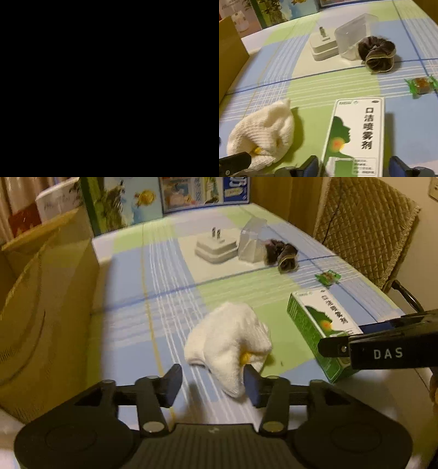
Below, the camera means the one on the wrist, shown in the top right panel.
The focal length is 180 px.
**Question:** the lengthwise spray box located at (354, 149) further from lens than the case located at (354, 31)
A: No B: Yes
**Answer:** A: No

**Question:** Find the distance between the spot at pixel (226, 122) and the camera.
A: 0.295 m B: 0.634 m
**Answer:** A: 0.295 m

**Question:** Tell me if the spot at pixel (319, 18) is nearer to the camera than 1 m.
A: No B: Yes
**Answer:** B: Yes

**Question:** Determine whether the spot at pixel (276, 88) is positioned at a distance of less than 0.19 m from the camera.
A: No B: Yes
**Answer:** A: No

**Question:** please estimate depth for the spot at pixel (366, 2)
A: 0.554 m B: 1.212 m C: 0.253 m D: 0.116 m
**Answer:** A: 0.554 m

**Question:** How far away does the spot at pixel (362, 174) sit from the point where this was shot?
A: 0.062 m B: 0.468 m C: 0.122 m D: 0.239 m
**Answer:** C: 0.122 m

